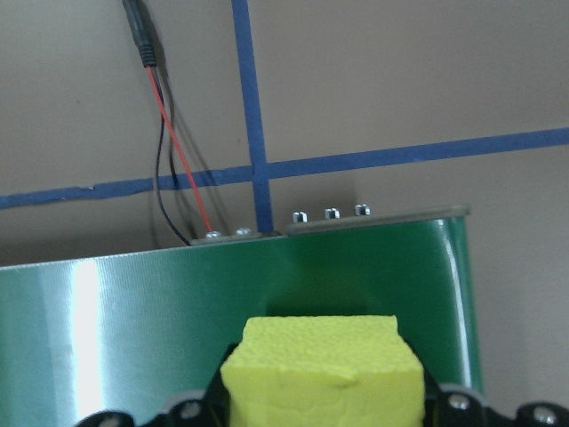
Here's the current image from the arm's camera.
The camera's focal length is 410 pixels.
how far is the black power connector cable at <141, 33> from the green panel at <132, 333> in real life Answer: approx. 180mm
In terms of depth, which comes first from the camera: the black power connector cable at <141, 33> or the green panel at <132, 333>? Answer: the green panel
